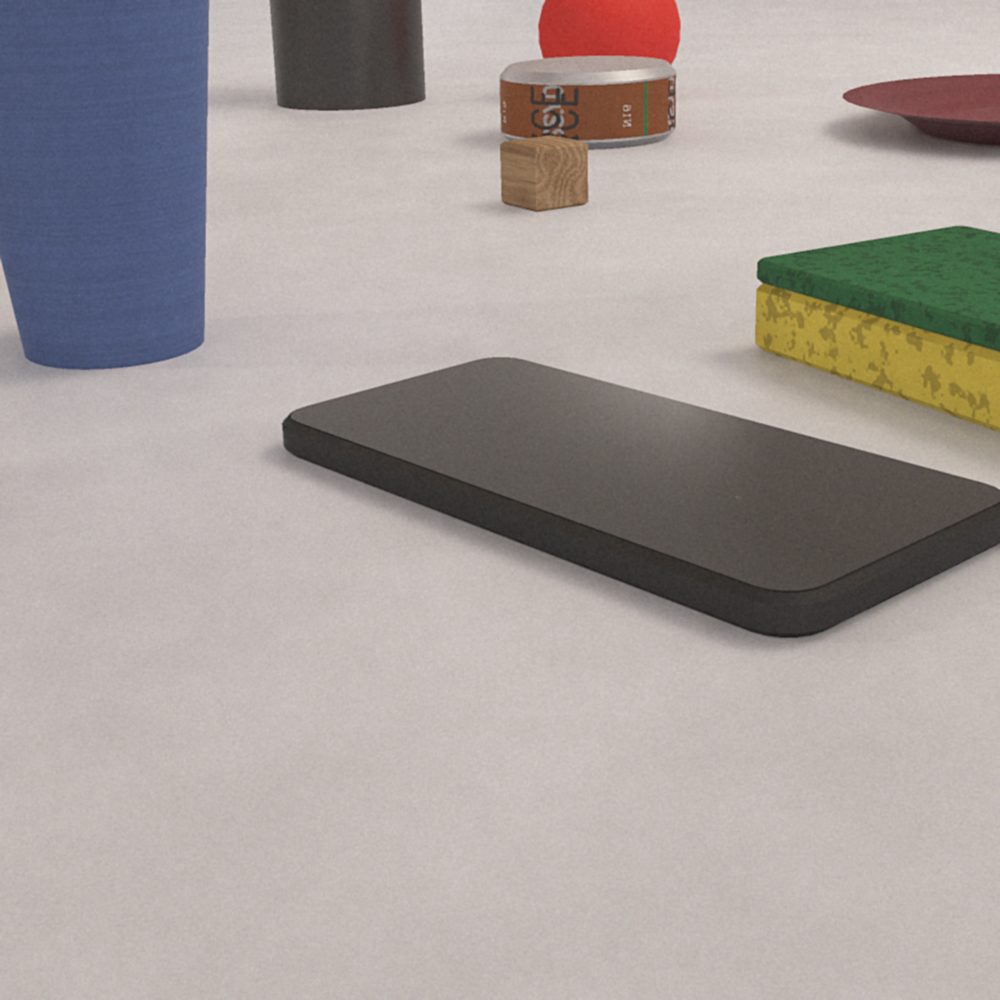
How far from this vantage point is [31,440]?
0.372 m

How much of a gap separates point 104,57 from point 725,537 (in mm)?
208

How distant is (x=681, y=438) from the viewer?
0.335 meters

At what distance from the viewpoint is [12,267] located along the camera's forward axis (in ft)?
1.388

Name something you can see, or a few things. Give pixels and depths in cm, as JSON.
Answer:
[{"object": "phone", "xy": [656, 490], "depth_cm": 30.7}]

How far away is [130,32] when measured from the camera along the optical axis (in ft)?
1.293

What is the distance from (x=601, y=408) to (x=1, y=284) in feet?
0.837

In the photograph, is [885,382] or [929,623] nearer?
[929,623]

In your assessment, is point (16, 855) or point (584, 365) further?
point (584, 365)

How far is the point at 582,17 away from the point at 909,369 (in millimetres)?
563

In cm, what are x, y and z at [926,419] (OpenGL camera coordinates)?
(9.7, 1.8, -36.8)

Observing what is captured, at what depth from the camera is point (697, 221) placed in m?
0.591

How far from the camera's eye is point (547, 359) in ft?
1.391

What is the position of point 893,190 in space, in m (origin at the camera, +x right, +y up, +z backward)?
(0.154, 0.122, -0.638)

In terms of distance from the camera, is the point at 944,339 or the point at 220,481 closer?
the point at 220,481

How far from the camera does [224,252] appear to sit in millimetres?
563

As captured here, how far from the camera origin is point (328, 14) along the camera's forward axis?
0.901m

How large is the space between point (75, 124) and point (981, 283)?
223 millimetres
